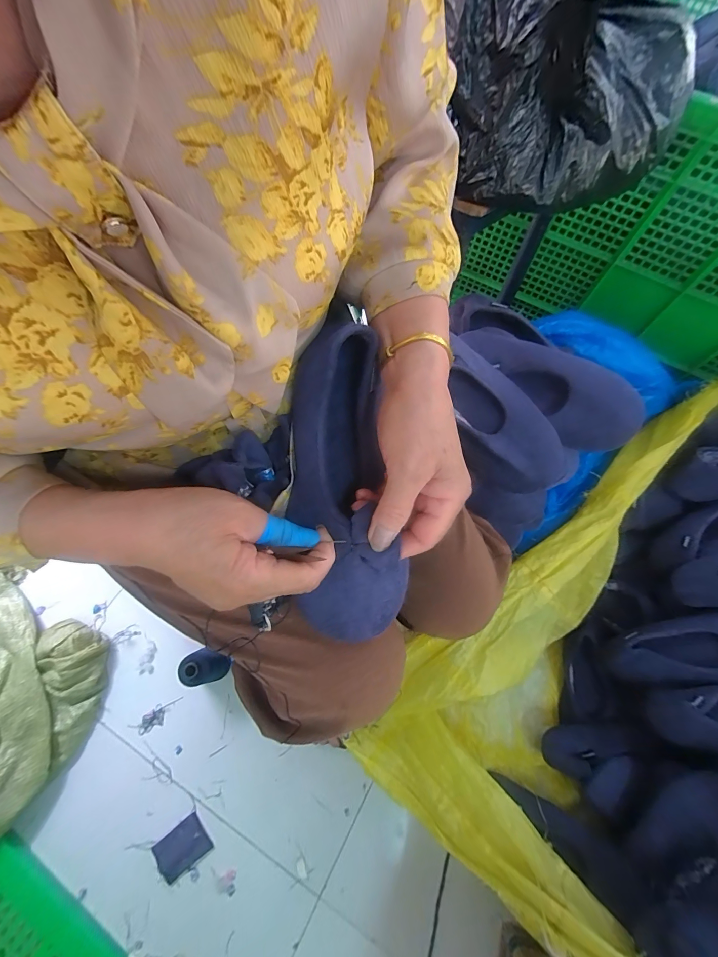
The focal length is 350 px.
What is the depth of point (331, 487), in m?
0.246
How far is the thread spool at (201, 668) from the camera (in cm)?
63.2
